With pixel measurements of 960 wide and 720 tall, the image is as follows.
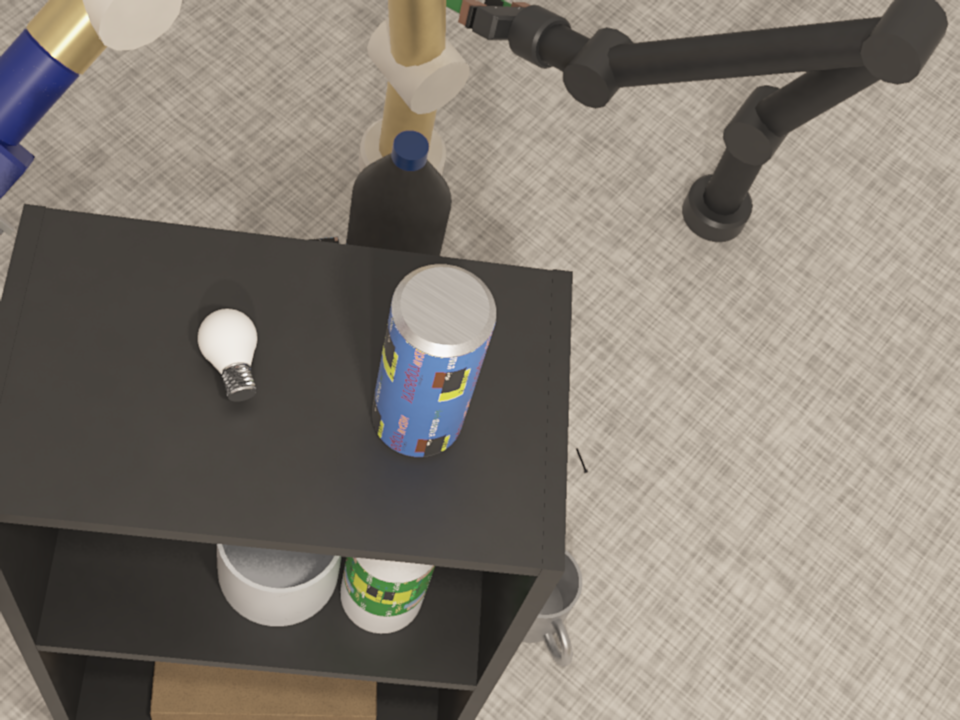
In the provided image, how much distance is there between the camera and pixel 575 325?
4.917 ft

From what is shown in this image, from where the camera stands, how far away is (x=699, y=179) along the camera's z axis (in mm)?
1566

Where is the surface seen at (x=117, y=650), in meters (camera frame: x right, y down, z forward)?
(-0.254, 0.203, 1.009)

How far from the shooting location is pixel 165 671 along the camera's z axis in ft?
4.055

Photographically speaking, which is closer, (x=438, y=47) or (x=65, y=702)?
(x=65, y=702)

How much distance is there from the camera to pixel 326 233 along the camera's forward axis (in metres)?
1.506

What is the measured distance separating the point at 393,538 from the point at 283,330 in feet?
0.472

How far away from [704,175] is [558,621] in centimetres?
55.2

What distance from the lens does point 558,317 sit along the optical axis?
2.899 feet

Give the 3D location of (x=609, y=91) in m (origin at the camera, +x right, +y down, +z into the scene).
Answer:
(0.126, -0.261, 1.400)

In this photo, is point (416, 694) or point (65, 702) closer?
point (65, 702)

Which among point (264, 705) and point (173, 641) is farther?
point (264, 705)

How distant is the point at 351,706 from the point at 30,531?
40.4 centimetres

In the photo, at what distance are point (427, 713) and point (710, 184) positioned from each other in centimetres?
63.1

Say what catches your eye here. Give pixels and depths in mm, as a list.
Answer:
- bulb (230, 350): 811 mm

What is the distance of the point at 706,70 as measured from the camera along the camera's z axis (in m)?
1.349

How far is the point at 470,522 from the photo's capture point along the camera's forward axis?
2.672 ft

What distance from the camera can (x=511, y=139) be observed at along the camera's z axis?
1596 millimetres
